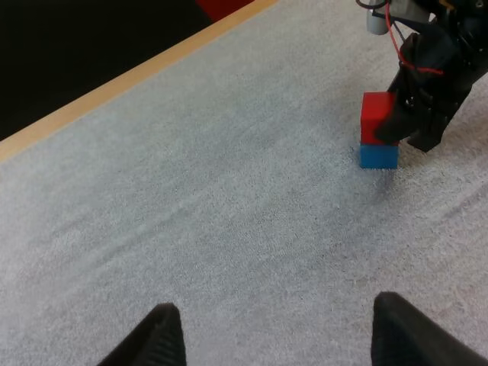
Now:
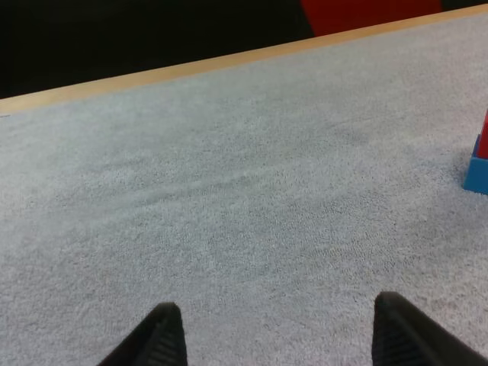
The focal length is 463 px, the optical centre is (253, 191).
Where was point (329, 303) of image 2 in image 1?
[282, 307]
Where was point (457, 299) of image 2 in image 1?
[375, 273]
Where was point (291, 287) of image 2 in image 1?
[249, 303]
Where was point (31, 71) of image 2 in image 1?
out of view
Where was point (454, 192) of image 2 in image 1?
[355, 173]
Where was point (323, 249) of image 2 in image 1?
[266, 260]
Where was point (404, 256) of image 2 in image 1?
[329, 246]
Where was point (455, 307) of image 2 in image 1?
[375, 280]
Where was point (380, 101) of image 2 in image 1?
[277, 94]
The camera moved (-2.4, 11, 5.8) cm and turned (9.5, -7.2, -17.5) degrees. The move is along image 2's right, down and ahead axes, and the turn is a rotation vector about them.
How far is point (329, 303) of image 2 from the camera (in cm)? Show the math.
Match in image 1: (282, 307)
Lens distortion: small
With the camera's turn undone = (282, 307) rotated by (-9.5, 7.2, 17.5) degrees = (293, 407)
Parallax in y = 407 - 303 = 104 px
Pixels from centre = 407 - 191 = 216 px
Depth = (focal length * move down - pixels from centre * move ahead) / parallax = (463 * 11 - 216 * 5.8) / 104 = (5093 - 1252.8) / 104 = 3840.2 / 104 = 36.9 cm
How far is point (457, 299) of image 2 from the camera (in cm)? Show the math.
Match in image 1: (375, 273)
Lens distortion: small
With the camera's turn undone = (375, 273) rotated by (-9.5, 7.2, 17.5) degrees = (401, 405)
Parallax in y = 405 - 299 = 106 px
Pixels from centre = 405 - 191 = 214 px
Depth = (focal length * move down - pixels from centre * move ahead) / parallax = (463 * 11 - 214 * 5.8) / 106 = (5093 - 1241.2) / 106 = 3851.8 / 106 = 36.3 cm
